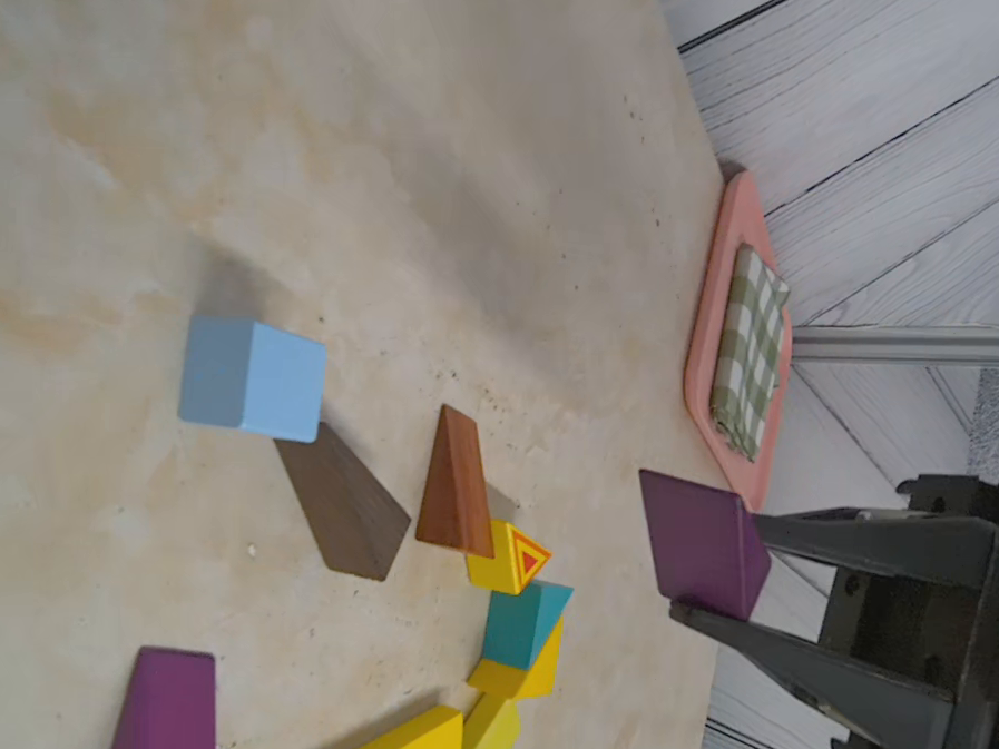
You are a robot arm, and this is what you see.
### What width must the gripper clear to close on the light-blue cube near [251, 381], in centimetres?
Roughly 3.0 cm.

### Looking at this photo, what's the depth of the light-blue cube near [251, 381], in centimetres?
Roughly 21.6 cm.

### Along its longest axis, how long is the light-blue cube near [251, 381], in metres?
Roughly 0.042 m.

